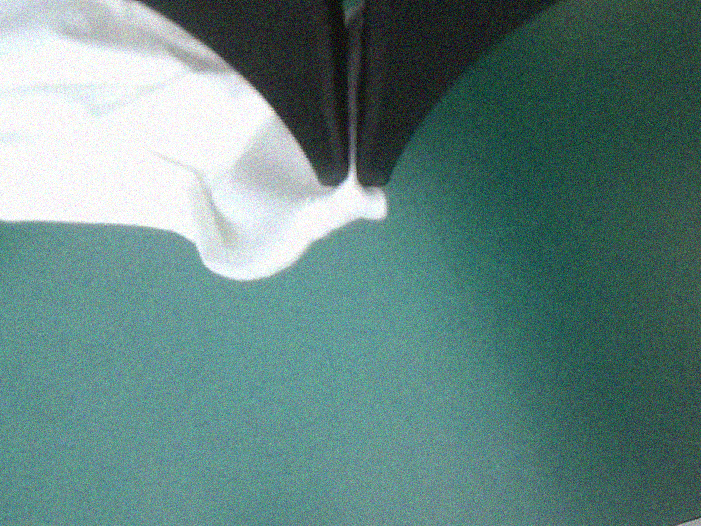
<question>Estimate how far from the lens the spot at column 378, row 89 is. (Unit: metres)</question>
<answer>0.079 meters</answer>
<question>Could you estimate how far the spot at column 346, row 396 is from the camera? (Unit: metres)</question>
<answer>0.397 meters</answer>
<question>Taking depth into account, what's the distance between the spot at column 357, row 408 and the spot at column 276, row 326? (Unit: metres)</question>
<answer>0.086 meters</answer>
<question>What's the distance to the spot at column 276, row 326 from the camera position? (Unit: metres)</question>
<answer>0.381 meters</answer>
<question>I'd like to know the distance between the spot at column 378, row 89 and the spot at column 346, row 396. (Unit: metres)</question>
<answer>0.335 meters</answer>
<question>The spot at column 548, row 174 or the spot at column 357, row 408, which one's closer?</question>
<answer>the spot at column 548, row 174</answer>
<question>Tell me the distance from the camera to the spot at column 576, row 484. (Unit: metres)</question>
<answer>0.415 meters</answer>
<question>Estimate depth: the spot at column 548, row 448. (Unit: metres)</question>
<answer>0.406 meters</answer>
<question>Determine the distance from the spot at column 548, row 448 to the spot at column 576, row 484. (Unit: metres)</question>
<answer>0.040 meters</answer>
